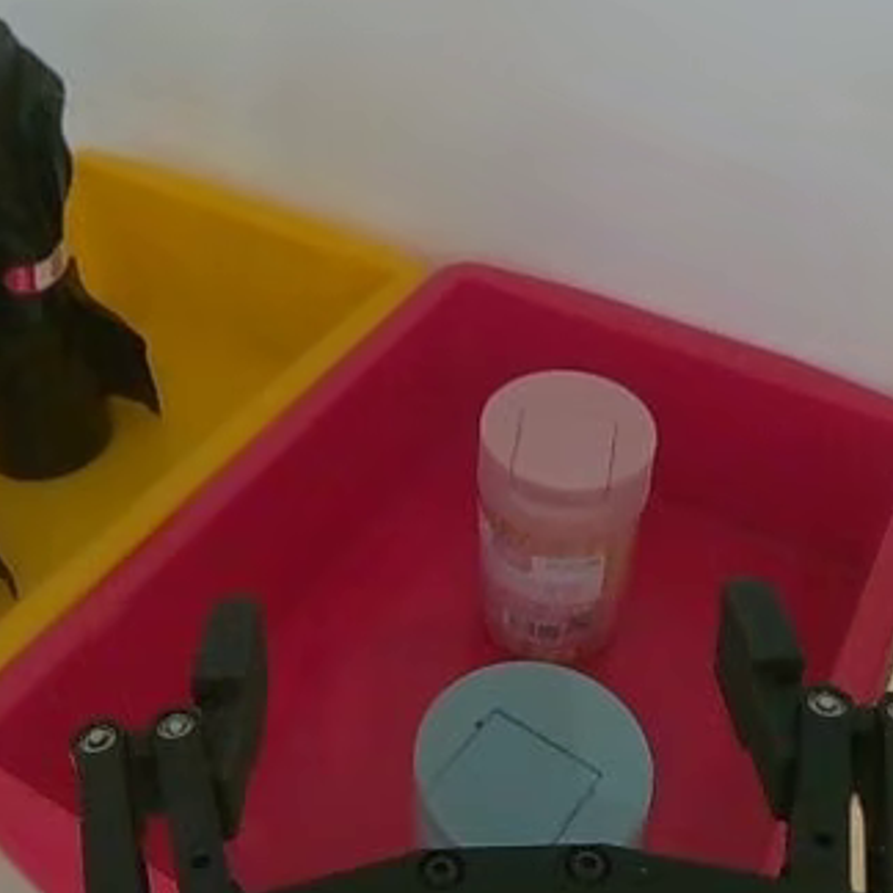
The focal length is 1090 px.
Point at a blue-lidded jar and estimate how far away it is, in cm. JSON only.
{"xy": [536, 764], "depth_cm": 22.1}
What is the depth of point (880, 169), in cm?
31.2
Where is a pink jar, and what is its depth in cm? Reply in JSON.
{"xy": [560, 505], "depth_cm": 29.0}
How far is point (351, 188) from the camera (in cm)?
41.9
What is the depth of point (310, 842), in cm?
29.4
